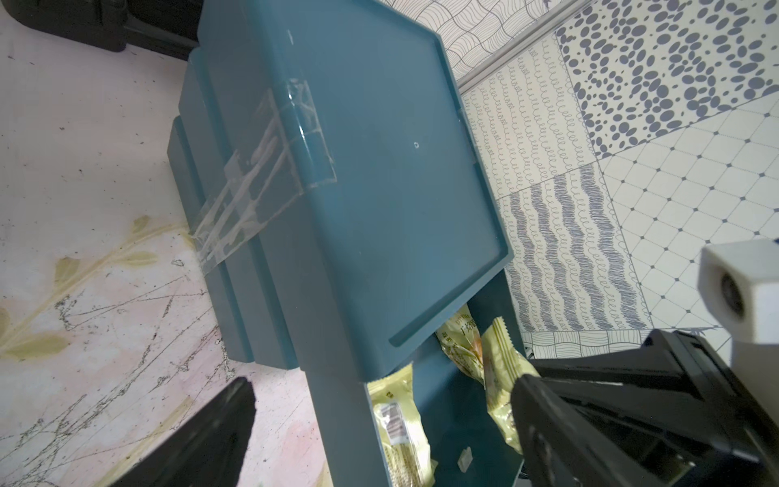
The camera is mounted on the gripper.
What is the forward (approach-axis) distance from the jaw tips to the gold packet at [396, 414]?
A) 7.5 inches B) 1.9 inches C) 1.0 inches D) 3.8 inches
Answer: B
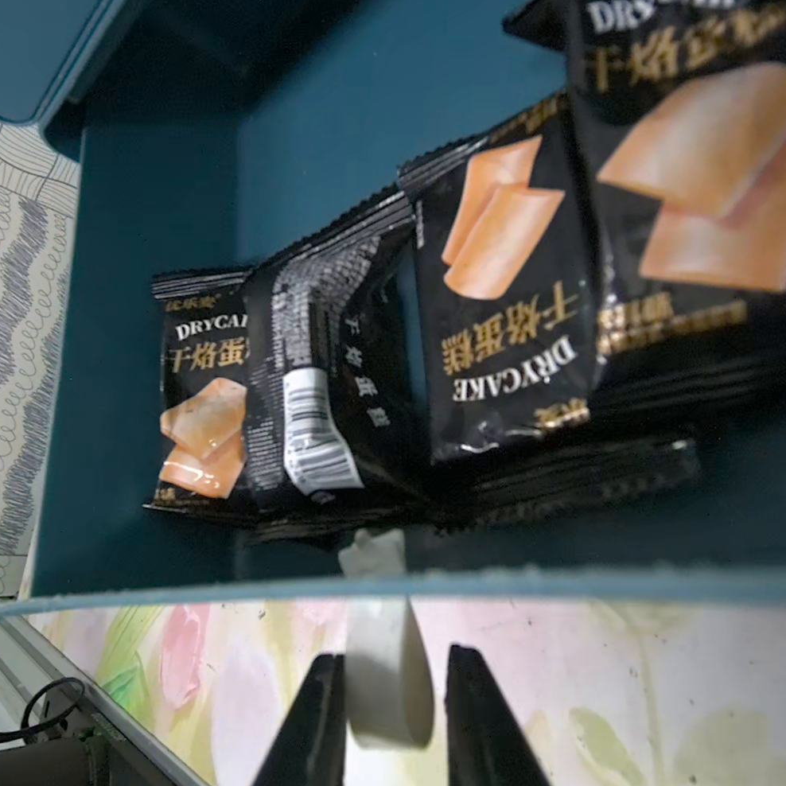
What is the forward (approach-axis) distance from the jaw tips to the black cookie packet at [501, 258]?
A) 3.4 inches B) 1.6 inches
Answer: B
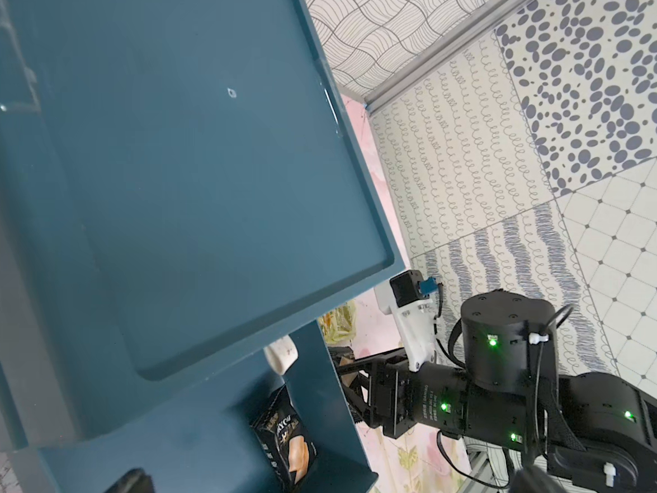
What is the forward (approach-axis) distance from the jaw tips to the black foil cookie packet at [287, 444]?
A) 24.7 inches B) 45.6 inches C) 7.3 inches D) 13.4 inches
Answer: C
